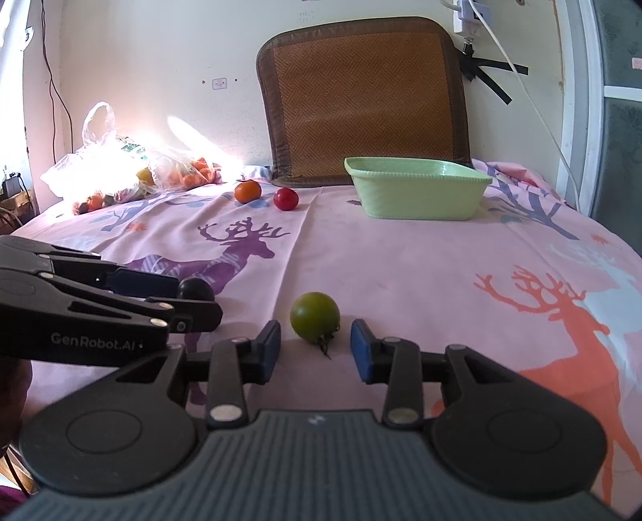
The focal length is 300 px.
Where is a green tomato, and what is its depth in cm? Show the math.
Location: (315, 323)
Endpoints: (294, 302), (336, 332)
Apparent size = √((336 - 294)² + (332 - 302)²) = 52 px
Actual size ≈ 2.7 cm
Distance from the camera = focal length · actual size / apparent size = 300 · 2.7 / 52 = 15.6 cm
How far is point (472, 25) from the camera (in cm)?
36.6
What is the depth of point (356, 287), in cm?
20.6
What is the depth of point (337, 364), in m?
0.146
